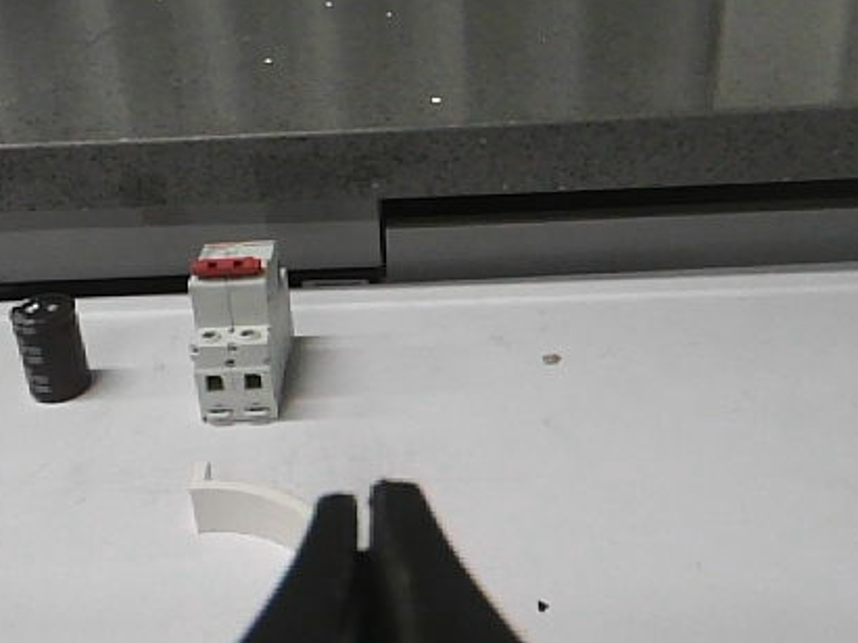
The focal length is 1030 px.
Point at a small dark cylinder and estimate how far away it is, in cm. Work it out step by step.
Pixel: (46, 330)
Endpoints: (39, 295), (62, 401)
Apparent span = √((62 - 39)² + (401 - 295)²) = 108 px
Actual span ≈ 5.2 cm
Distance = focal length × actual span / apparent span = 1030 × 5.2 / 108 = 49.6 cm
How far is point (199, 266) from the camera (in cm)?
46.7
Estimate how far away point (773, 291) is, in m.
0.554
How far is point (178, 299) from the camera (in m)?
0.589
